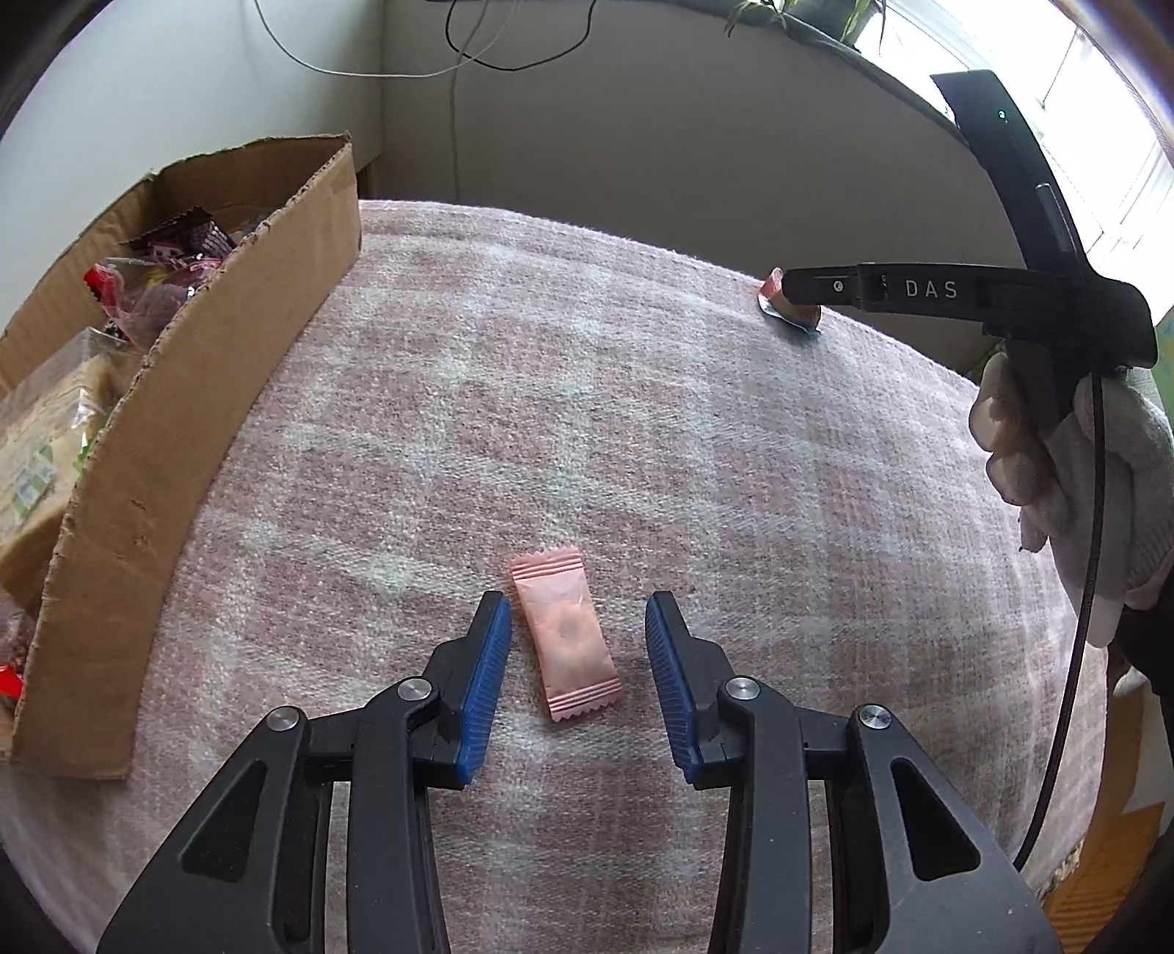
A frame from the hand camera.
1. From the middle of the image, which direction, right or left, should a sideways sweep go so that it reaches the border having never met the cardboard box at pixel [221, 367]? Format: JSON
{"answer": "right"}
2. If the camera pans left, will the cardboard box at pixel [221, 367] drift toward the middle of the frame? Format: JSON
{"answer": "yes"}
